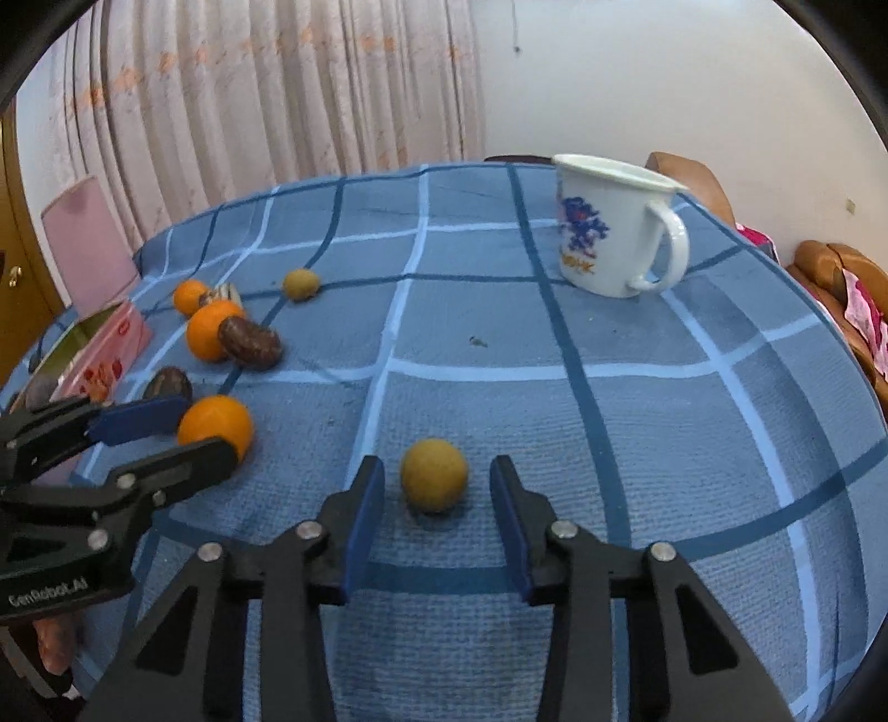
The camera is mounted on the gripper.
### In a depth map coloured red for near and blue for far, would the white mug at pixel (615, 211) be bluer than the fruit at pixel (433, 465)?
yes

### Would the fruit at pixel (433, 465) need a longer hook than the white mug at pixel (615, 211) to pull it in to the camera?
no

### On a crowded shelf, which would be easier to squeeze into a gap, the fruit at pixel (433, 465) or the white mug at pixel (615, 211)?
the fruit

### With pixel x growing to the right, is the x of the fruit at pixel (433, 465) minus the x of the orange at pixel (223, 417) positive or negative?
positive

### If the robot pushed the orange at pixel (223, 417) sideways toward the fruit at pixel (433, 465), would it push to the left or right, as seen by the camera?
right

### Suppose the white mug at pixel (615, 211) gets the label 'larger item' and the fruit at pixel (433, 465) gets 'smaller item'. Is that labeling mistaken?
no

